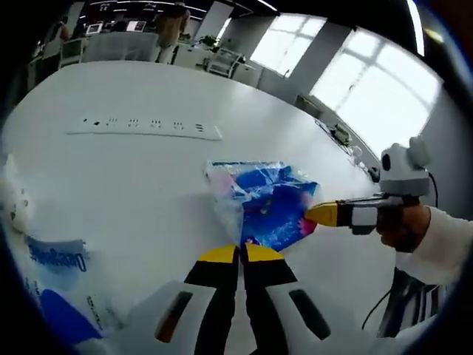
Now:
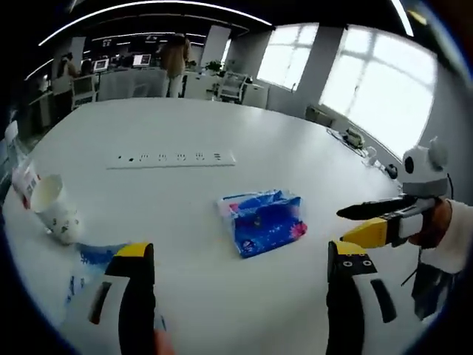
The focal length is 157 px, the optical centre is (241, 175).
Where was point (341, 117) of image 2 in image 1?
[330, 111]
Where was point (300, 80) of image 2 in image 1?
[294, 68]
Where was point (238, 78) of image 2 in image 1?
[231, 56]
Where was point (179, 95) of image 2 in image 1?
[169, 64]
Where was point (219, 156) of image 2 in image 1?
[202, 127]
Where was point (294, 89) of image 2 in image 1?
[286, 76]
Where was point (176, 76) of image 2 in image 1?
[168, 46]
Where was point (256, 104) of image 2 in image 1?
[247, 83]
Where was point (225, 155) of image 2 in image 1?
[209, 127]
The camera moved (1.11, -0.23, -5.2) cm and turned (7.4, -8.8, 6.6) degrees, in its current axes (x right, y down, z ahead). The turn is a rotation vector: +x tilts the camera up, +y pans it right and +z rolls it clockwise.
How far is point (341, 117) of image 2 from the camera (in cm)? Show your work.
In image 1: (330, 111)
Lens distortion: too large to triangulate
Depth ≈ 190.3 cm
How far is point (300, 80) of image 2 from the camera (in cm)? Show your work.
In image 1: (294, 68)
Lens distortion: too large to triangulate
Depth ≈ 248.4 cm
